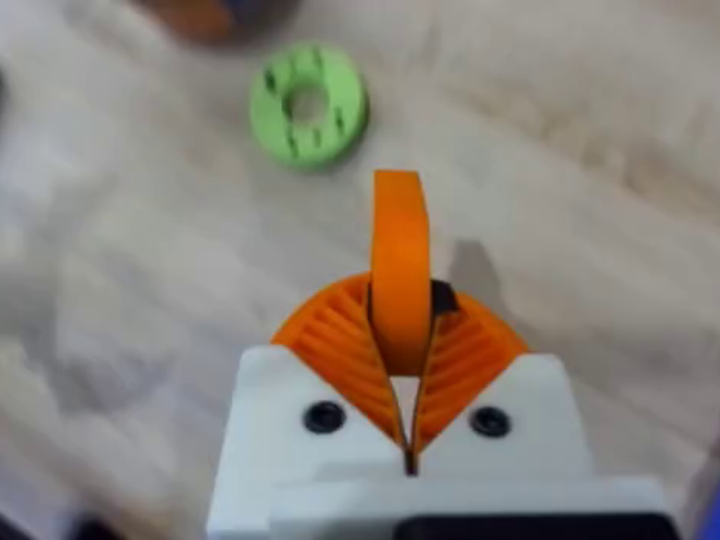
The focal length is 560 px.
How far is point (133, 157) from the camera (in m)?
0.450
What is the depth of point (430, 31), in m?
0.433
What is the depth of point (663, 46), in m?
0.418
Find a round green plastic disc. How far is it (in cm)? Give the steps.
Position in the image: (305, 139)
Endpoints: (254, 133), (360, 80)
Size in pixels = sqrt((360 - 254)^2 + (133 - 80)^2) = 119 px
Physical size: about 8.9 cm
Distance = focal length * physical size / size in pixels = 560 * 8.9 / 119 = 41.9 cm
